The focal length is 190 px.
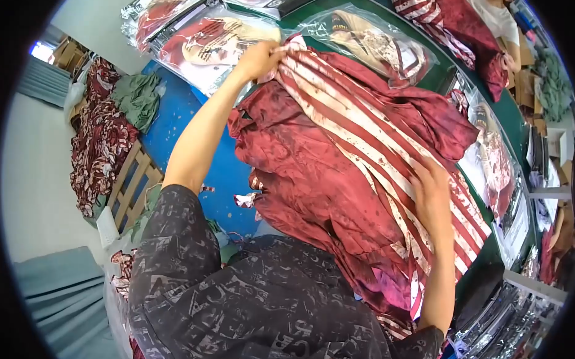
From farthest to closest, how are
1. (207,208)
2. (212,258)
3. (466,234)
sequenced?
(207,208)
(466,234)
(212,258)

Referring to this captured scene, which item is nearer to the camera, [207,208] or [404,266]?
[404,266]

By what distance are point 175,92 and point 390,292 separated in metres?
1.858

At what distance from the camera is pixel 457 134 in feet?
1.064

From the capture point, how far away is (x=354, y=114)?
1.275 feet

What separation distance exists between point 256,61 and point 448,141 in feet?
1.572

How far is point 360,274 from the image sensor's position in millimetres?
500

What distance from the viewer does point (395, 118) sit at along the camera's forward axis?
384mm

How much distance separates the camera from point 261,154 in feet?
1.449

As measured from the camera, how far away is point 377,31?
1.210ft

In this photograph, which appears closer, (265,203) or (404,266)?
(404,266)

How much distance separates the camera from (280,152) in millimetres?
421

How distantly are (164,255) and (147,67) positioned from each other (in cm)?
211.0

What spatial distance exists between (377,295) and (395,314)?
117 millimetres

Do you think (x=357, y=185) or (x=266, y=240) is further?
(x=266, y=240)

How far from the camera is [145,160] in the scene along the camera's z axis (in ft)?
3.801

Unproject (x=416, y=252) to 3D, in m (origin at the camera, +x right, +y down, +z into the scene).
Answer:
(0.300, 0.170, 0.347)

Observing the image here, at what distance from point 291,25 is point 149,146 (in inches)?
58.38

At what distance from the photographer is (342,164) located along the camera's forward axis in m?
0.383

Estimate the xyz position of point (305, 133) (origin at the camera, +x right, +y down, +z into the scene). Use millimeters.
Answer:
(40, -103, 420)

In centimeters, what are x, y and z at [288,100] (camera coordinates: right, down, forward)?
(0.1, -19.0, 43.6)

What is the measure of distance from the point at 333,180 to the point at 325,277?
19.4 cm

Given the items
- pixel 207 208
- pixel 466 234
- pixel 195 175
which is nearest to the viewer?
pixel 195 175
